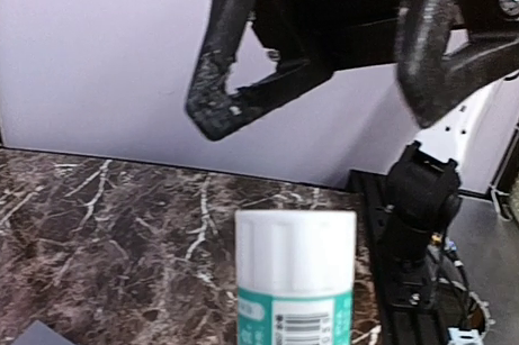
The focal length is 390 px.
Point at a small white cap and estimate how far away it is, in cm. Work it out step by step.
Position in the image: (293, 252)
Opposite edges: (237, 252), (355, 254)
Apparent span = √((355 − 237)² + (254 − 252)²) = 118 px
Real span ≈ 2.1 cm
Distance = focal length × real span ÷ apparent span = 390 × 2.1 ÷ 118 = 6.9 cm
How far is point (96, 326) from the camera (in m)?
0.347
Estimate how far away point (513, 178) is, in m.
0.632
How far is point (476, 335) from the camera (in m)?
0.406
